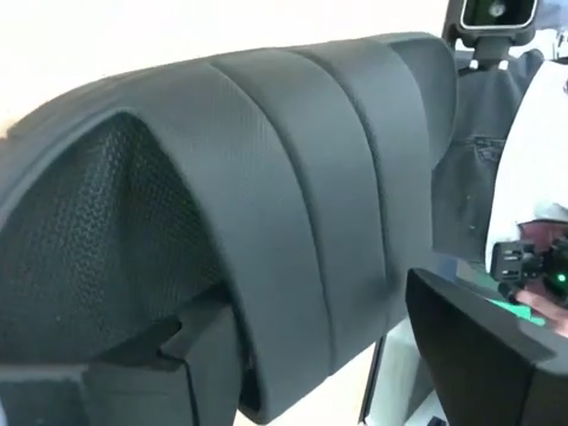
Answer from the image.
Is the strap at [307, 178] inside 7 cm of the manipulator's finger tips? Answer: yep
